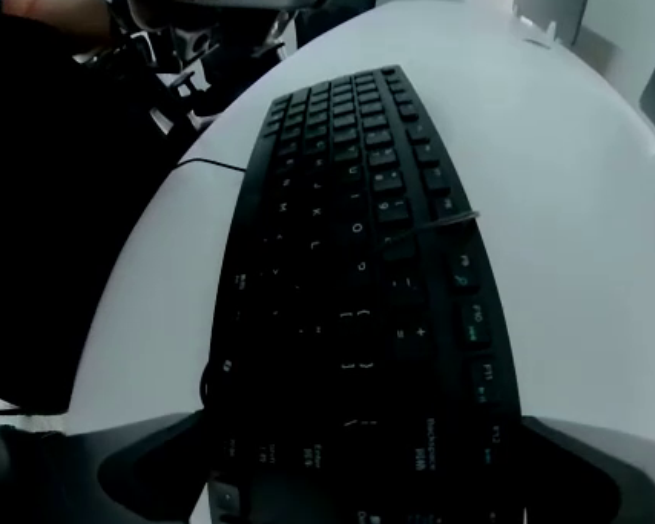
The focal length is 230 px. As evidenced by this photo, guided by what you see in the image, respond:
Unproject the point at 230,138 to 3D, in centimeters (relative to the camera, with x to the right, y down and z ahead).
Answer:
(-10.4, -13.4, 23.8)

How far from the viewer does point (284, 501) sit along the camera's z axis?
2.69 inches

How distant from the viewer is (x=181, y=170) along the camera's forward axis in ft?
0.775

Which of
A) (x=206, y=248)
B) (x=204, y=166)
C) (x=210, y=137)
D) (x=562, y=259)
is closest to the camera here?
(x=562, y=259)

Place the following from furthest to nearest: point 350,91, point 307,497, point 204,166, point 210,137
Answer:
point 210,137
point 204,166
point 350,91
point 307,497

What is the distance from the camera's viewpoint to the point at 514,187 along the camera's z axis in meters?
0.125

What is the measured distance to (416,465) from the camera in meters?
0.062

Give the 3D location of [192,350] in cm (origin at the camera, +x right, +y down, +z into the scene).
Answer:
(-7.9, 4.7, 11.9)

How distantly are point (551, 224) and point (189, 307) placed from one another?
229mm

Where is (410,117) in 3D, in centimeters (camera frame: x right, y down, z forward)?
(5.2, -10.0, 14.3)

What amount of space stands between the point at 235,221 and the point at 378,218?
0.085 m

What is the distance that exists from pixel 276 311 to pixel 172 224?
0.145m

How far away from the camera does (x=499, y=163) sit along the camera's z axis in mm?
138

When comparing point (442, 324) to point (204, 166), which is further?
point (204, 166)

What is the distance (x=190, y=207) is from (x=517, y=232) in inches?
9.39

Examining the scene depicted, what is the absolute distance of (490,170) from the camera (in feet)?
0.447

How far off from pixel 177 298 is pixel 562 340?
22.2cm

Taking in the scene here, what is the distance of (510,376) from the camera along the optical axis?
0.229ft

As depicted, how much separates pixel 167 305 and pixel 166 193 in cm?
13.8

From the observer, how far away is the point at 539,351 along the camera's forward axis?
0.244ft

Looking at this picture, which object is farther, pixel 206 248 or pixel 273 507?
pixel 206 248

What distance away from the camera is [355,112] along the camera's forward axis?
0.528 ft

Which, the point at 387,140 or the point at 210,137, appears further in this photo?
the point at 210,137
